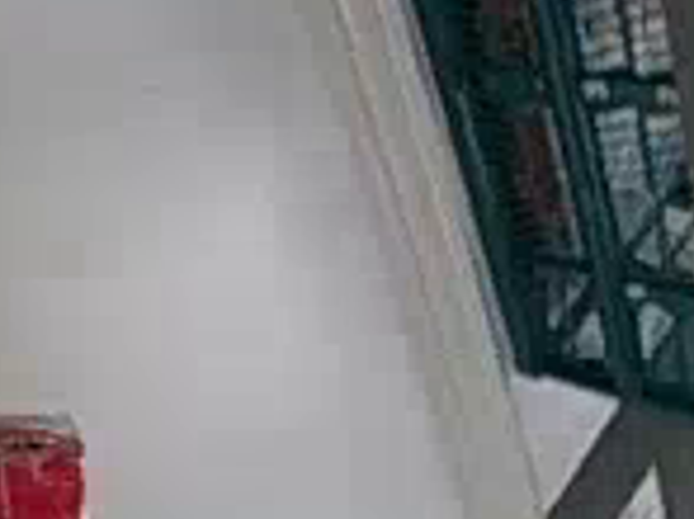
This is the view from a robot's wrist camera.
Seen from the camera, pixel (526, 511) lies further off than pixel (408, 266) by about 3.0 in.
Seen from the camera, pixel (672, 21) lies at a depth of 15.7 in.
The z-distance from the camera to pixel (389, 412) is 20.6 in.
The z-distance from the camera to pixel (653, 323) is 21.4 in.
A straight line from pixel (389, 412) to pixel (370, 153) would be 5.4 in long.
